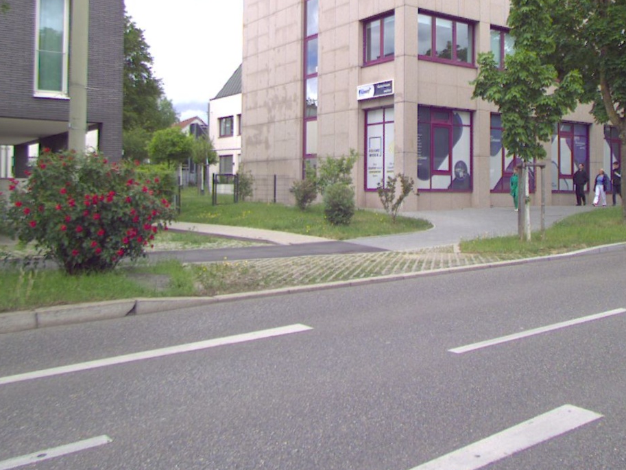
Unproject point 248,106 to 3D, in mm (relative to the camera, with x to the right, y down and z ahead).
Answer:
(-3088, -5972, 32505)

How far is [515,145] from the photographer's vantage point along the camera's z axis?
1476 cm

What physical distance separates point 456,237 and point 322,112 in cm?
1229

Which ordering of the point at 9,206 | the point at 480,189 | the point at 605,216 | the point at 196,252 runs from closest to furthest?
the point at 9,206 → the point at 196,252 → the point at 605,216 → the point at 480,189

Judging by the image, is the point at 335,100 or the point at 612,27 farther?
the point at 335,100

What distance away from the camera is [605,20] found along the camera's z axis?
16667 millimetres

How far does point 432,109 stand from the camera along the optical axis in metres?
24.2

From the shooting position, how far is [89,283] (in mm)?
7721

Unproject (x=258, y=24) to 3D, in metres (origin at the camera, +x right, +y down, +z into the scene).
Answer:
(-2.59, -9.55, 31.51)

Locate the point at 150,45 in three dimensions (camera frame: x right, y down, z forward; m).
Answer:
(-13.92, -15.62, 57.65)

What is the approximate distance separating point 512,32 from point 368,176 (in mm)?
11488

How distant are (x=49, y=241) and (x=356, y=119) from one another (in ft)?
60.3

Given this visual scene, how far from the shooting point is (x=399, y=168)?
23.4 meters

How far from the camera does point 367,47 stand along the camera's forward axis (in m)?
28.1

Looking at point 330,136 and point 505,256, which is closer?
point 505,256

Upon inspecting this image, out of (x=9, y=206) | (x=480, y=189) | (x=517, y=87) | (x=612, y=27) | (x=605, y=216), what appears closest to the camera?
(x=9, y=206)

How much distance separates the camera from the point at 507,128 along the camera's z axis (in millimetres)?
14813

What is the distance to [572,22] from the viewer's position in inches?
707

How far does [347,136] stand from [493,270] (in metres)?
16.0

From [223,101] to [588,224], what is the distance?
45862mm

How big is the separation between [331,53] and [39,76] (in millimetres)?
12823

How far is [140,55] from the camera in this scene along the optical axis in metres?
58.0

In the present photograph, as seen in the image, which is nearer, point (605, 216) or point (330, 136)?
point (605, 216)
